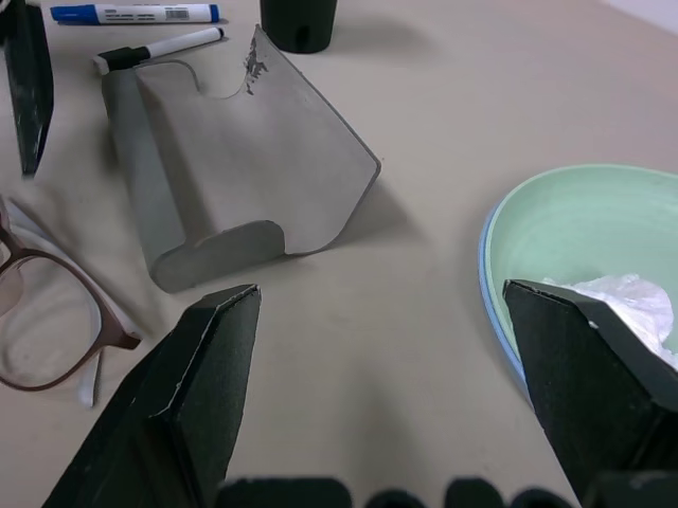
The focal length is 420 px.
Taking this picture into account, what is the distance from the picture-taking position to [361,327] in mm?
184

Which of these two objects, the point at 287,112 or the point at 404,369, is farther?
the point at 287,112

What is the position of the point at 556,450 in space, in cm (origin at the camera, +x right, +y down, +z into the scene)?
(4.3, 3.8, 8.0)

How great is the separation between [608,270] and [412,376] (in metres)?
0.130

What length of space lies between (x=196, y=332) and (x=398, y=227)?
0.161 metres

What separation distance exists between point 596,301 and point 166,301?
6.26 inches

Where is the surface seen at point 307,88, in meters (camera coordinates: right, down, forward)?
(-0.014, -0.089, 0.222)

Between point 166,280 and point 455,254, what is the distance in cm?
13.8

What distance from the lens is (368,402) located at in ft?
0.539

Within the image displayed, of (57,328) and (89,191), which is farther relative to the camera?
(89,191)

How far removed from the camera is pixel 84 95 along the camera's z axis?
0.268 meters

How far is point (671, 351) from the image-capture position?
0.191 metres

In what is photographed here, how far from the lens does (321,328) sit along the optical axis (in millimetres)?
182

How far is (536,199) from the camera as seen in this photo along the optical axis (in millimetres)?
216

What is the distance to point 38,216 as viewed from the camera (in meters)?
0.198

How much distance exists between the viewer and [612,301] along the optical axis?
7.34 inches

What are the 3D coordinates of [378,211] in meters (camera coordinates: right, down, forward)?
(0.024, -0.024, 0.226)

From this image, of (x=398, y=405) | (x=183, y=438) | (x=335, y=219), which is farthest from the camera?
(x=335, y=219)

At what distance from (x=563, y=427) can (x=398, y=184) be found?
17.9cm

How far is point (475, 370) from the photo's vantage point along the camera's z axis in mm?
177

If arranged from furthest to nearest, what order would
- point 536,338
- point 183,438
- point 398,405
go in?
point 398,405
point 536,338
point 183,438

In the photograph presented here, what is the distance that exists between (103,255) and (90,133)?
0.098 m

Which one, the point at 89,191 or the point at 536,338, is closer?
the point at 536,338
